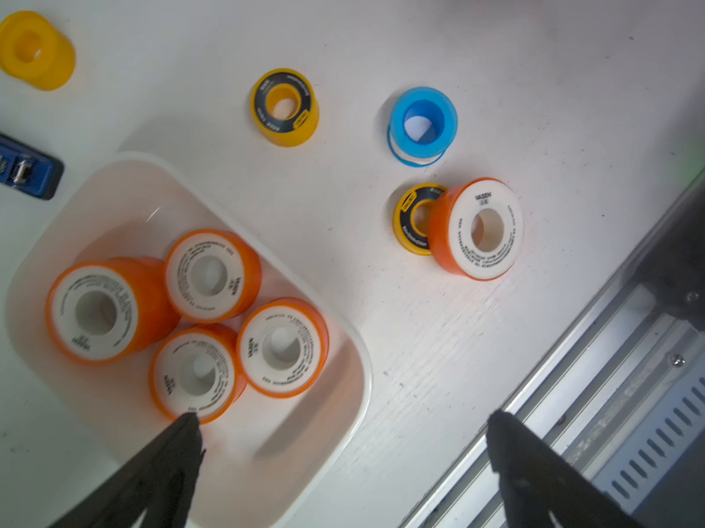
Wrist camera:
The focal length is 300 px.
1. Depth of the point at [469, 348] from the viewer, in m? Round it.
~0.25 meters
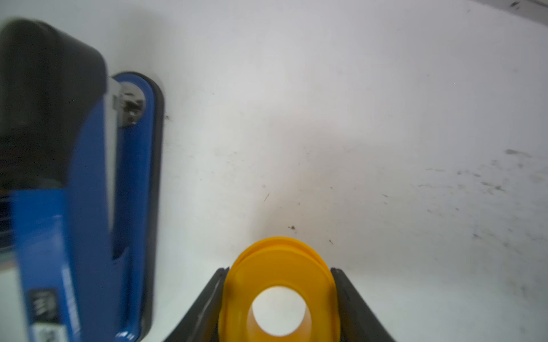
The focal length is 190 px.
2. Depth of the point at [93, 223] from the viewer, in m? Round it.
~0.09 meters
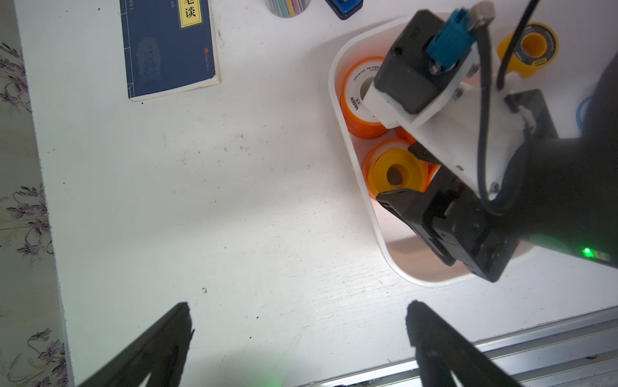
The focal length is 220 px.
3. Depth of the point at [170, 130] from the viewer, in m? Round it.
~0.30 meters
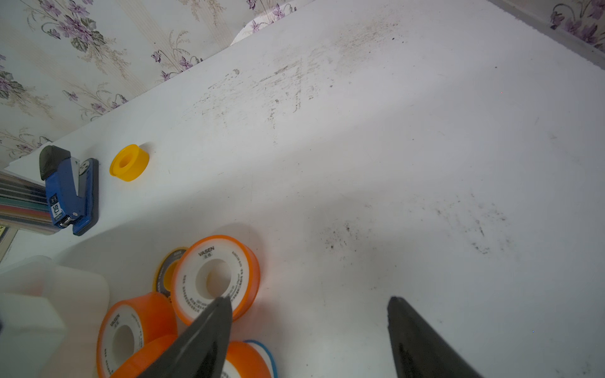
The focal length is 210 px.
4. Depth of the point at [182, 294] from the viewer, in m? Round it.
~0.18 meters
